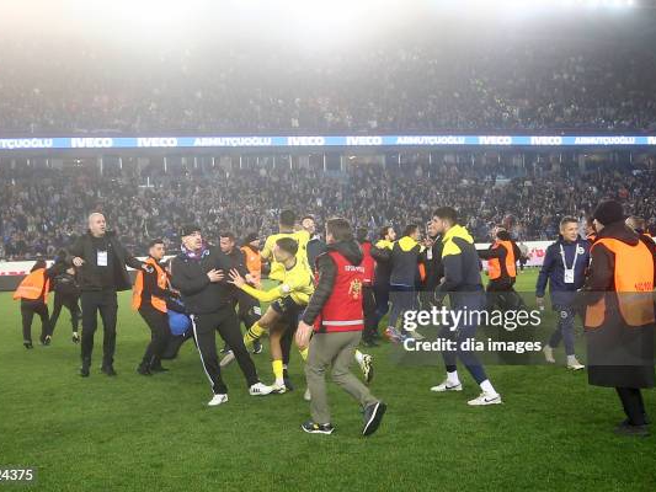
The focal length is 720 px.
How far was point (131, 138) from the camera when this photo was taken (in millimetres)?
34538

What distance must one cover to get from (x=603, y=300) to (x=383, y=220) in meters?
30.6

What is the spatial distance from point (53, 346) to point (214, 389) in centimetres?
598

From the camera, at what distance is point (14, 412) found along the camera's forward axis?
7.88 m

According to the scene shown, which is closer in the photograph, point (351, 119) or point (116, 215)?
point (116, 215)

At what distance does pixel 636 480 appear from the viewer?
525cm

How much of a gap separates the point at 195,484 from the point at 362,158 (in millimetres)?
36211

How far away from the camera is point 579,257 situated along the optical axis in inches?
387

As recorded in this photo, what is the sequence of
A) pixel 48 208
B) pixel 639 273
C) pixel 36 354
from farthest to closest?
pixel 48 208
pixel 36 354
pixel 639 273

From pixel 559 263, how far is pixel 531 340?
1470 millimetres

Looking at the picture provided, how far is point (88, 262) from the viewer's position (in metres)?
9.51

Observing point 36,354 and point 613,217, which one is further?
point 36,354

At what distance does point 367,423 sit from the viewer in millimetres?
6441

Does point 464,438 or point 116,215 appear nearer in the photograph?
point 464,438

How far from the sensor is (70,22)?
42.1 metres

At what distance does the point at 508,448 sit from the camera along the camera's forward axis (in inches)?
240

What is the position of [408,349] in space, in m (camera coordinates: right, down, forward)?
(1.23, 1.60, 11.07)

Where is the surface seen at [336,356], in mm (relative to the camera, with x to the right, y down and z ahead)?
(79, 1012, 6622)

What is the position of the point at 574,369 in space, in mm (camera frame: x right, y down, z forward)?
(3224, 1620, 9468)

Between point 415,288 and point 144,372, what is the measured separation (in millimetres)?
5300

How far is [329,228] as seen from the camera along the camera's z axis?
662cm

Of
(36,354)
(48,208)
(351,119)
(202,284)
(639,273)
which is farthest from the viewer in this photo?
(351,119)

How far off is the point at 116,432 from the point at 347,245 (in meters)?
2.90
